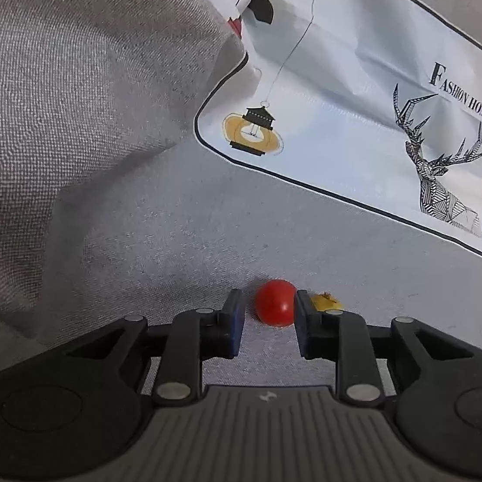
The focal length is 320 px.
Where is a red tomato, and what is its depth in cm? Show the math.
Position in the image: (273, 300)
Edge pixels: (272, 325), (277, 279)
Size in pixels = √((277 - 272)² + (325 - 279)²) = 46 px
Actual size ≈ 3.1 cm
Distance = focal length · actual size / size in pixels = 320 · 3.1 / 46 = 21.6 cm
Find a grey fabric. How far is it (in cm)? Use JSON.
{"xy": [89, 88], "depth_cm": 10.3}
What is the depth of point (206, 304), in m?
0.21
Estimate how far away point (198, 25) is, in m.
0.13
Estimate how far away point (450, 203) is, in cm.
38.0
